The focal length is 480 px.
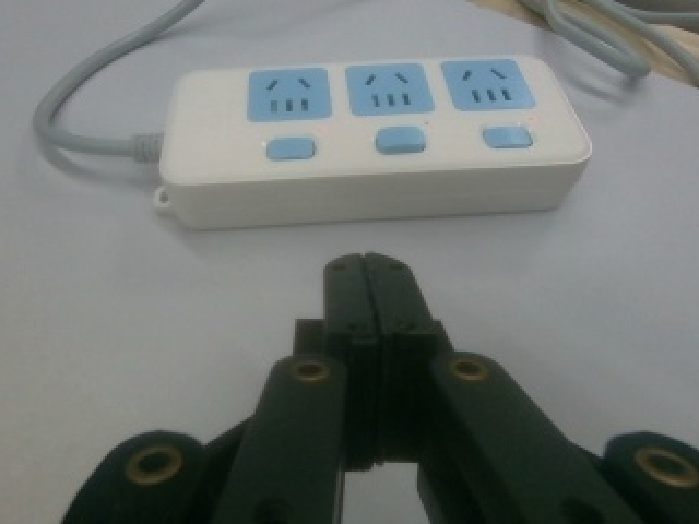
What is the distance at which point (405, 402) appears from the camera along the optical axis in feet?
0.260

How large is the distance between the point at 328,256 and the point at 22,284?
0.122 m

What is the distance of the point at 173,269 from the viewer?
0.186 meters

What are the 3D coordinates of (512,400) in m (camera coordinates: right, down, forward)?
(0.022, 0.019, 0.065)

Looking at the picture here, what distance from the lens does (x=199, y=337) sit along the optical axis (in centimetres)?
17.0

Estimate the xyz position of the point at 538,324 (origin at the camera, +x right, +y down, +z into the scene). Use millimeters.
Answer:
(69, 23, 179)

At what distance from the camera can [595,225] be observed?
20.5 centimetres

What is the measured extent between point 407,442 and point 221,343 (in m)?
0.105

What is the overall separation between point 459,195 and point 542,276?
0.148 ft

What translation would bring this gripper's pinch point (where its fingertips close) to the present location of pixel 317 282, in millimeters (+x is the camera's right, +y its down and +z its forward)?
(-14, 2, 72)

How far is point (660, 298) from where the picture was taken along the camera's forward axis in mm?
187

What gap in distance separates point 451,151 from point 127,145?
5.30 inches

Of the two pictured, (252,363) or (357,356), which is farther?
(252,363)

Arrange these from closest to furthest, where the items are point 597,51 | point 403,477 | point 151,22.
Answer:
point 403,477 < point 597,51 < point 151,22

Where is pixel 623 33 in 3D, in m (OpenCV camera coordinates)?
(0.178, -0.149, 0.318)

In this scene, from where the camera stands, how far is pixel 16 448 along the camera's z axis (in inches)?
5.74

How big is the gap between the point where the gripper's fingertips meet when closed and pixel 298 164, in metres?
0.082

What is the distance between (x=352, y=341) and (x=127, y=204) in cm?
16.5

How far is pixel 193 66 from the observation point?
0.858 feet

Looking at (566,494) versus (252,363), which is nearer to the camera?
(566,494)

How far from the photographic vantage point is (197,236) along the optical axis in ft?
0.639

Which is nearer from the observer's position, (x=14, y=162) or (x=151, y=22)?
(x=14, y=162)

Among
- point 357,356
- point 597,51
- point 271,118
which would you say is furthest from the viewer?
point 597,51

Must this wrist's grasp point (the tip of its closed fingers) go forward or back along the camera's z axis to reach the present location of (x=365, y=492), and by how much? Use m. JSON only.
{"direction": "forward", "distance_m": 0.032}

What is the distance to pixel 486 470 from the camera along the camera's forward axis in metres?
0.054

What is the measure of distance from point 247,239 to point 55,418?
0.094m

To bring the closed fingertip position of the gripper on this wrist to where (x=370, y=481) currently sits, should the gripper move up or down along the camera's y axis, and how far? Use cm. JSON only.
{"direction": "down", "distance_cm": 6.1}
